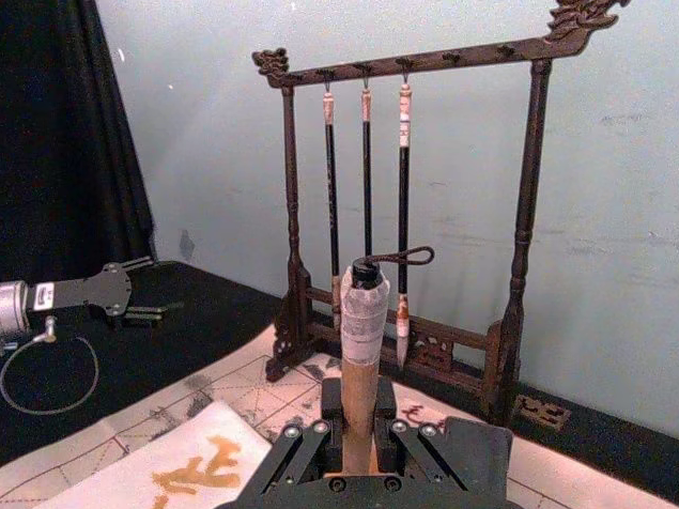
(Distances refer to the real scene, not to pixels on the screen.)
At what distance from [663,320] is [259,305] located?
0.554 meters

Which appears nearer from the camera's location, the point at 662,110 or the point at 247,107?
the point at 662,110

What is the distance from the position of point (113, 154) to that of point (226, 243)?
373 mm

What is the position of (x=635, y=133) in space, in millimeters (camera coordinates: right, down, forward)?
(251, -103, 356)

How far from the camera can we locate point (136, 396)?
0.488m

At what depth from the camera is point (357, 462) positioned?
15.2cm

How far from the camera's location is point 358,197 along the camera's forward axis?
0.576 metres

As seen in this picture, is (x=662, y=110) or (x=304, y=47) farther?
(x=304, y=47)

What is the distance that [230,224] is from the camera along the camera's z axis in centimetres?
80.5

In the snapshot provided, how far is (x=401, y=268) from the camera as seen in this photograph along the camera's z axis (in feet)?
1.294

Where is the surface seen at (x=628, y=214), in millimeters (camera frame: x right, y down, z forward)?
(259, -36, 375)

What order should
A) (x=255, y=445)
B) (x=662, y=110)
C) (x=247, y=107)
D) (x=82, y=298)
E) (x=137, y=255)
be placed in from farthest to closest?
(x=137, y=255), (x=247, y=107), (x=82, y=298), (x=255, y=445), (x=662, y=110)

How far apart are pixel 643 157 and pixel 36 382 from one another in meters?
0.709

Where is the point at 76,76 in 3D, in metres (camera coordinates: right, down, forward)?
(-0.565, -0.383, 0.894)

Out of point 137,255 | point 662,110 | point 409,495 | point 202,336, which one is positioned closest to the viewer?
point 409,495

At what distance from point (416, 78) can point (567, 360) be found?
35.0 cm

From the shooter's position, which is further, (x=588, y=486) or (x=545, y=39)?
(x=588, y=486)

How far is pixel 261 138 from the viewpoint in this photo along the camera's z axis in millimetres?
678

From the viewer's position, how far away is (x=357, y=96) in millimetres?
533

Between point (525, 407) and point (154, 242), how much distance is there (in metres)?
0.913

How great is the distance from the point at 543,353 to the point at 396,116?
1.047ft

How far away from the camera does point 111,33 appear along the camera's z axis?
0.893 metres

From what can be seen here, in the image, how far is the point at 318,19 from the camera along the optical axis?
539mm
